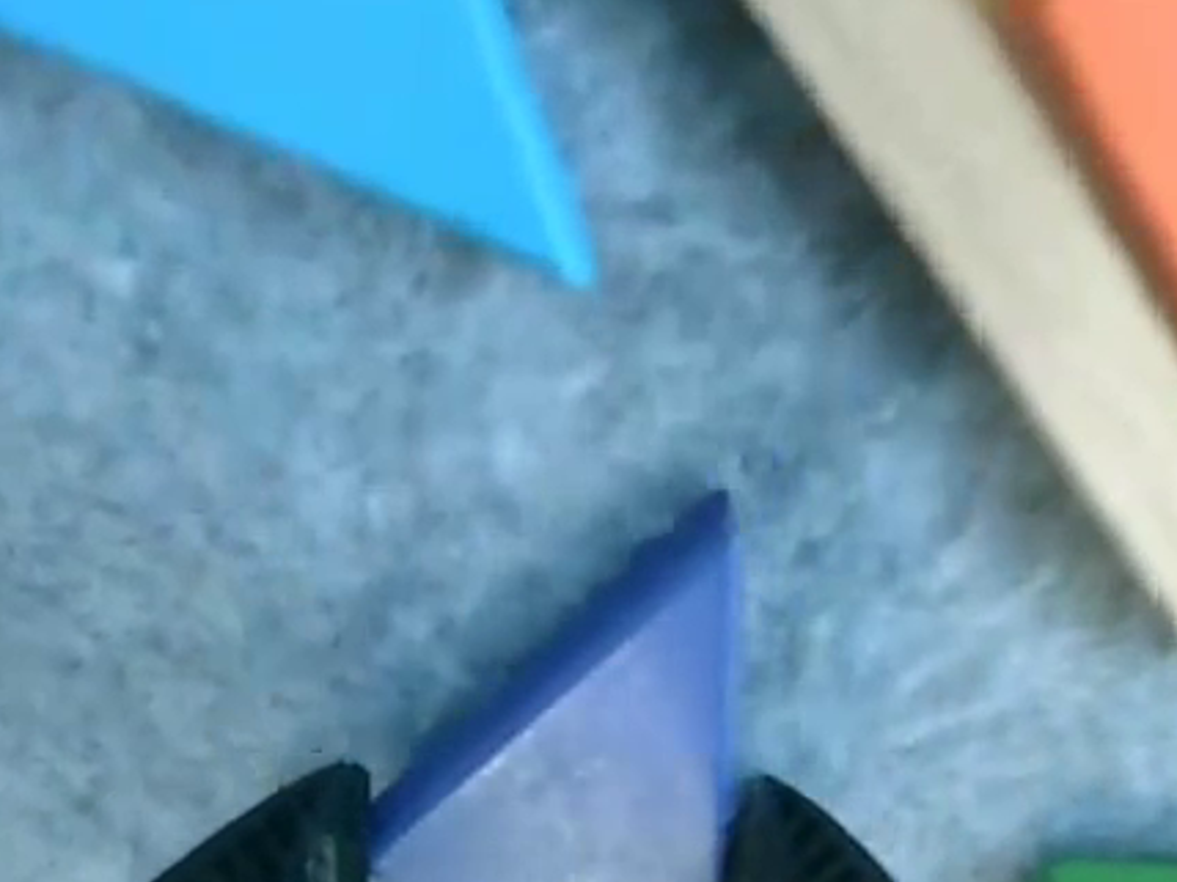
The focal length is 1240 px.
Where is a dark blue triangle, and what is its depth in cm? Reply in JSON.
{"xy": [592, 798], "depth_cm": 10.5}
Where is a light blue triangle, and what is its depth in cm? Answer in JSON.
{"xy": [287, 39], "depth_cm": 7.4}
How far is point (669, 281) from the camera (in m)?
0.090
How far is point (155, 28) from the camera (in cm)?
7.4
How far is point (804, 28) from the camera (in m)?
0.072
